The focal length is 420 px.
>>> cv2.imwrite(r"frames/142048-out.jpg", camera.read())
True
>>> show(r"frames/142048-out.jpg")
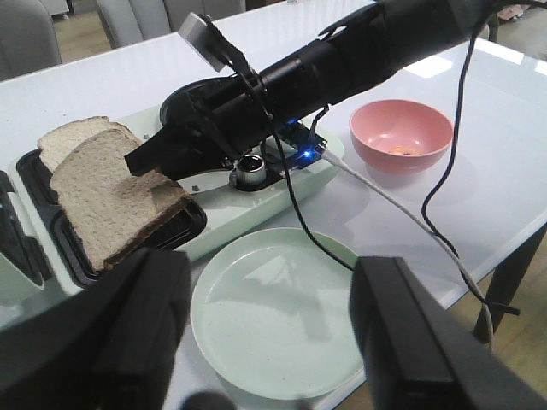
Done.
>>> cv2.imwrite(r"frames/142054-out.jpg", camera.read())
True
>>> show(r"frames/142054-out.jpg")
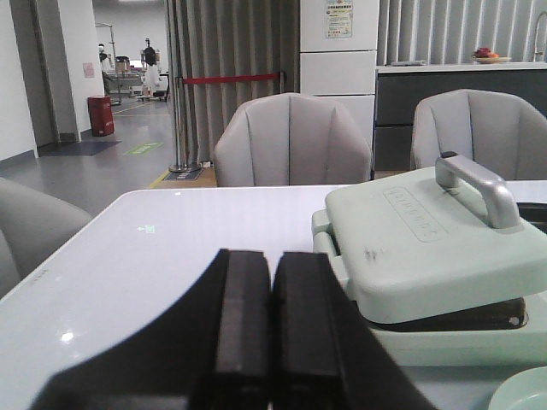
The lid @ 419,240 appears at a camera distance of thirty-eight centimetres.
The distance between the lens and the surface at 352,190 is fifty-three centimetres.
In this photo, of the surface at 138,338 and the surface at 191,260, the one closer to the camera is the surface at 138,338.
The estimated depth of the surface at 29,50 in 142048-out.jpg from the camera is one hundred twelve centimetres.
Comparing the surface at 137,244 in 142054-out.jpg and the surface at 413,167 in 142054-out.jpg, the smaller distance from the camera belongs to the surface at 137,244 in 142054-out.jpg.
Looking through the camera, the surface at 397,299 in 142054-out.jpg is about thirty-three centimetres away.
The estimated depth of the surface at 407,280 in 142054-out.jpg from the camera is thirty-three centimetres.
